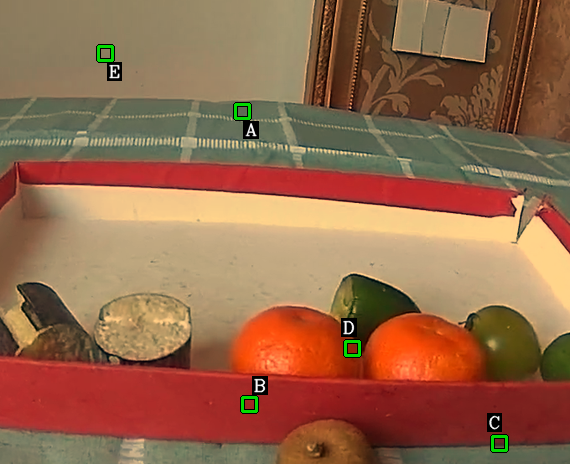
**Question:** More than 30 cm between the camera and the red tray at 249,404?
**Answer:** no

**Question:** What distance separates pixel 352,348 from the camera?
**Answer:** 20.9 cm from the camera.

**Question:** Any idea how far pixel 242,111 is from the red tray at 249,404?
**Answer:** approx 47.8 cm

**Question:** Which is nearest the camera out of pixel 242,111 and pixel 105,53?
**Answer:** Pretty sure it's pixel 242,111.

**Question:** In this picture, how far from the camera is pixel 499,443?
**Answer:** It's roughly 21.0 cm from the lens.

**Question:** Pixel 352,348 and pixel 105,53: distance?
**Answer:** It comes to 74.6 cm.

